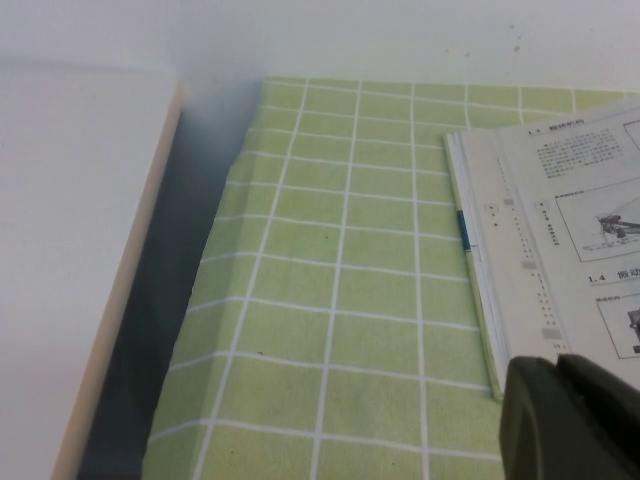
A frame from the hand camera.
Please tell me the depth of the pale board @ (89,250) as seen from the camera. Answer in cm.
40.4 cm
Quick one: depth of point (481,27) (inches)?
21.3 in
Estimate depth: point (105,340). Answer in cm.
36.1 cm
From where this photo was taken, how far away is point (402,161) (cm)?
48.8 cm
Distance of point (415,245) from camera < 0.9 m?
yes
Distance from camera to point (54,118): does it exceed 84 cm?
no
